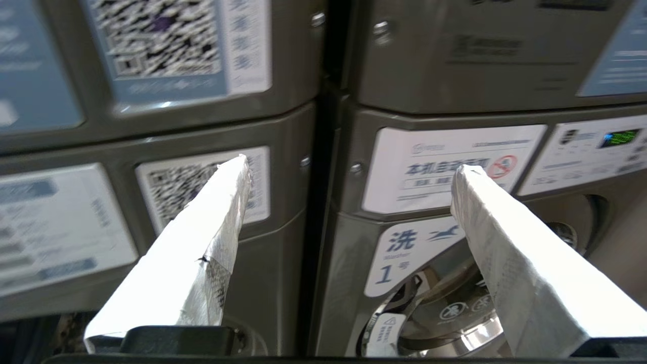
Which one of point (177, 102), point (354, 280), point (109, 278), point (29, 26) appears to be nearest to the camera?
point (29, 26)

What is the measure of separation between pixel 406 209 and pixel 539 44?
18.9 centimetres

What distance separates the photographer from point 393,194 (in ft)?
1.11

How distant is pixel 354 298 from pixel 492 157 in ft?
0.87

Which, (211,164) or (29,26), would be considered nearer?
(29,26)

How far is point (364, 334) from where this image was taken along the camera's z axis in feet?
1.78

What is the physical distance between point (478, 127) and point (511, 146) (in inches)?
2.44

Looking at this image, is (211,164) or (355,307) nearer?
(211,164)

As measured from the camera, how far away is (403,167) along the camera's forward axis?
315 millimetres

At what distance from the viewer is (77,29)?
165 mm

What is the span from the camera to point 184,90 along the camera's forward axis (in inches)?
8.20

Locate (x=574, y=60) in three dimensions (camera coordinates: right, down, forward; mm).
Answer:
(227, -115, 293)

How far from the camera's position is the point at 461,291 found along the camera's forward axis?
1.876ft

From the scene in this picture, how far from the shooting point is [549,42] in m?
0.27

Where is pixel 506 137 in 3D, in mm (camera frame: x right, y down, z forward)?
(185, -51, 330)

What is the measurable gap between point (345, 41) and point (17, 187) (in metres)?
0.24

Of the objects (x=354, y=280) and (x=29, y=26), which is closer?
(x=29, y=26)

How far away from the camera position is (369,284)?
44.8cm

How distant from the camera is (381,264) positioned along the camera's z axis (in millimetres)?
418

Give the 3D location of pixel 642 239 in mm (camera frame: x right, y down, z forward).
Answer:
(716, 116, 728)

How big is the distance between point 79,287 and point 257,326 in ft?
0.75

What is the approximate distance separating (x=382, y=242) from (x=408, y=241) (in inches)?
1.33

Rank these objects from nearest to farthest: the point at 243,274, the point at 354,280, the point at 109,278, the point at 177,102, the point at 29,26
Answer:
the point at 29,26, the point at 177,102, the point at 109,278, the point at 243,274, the point at 354,280
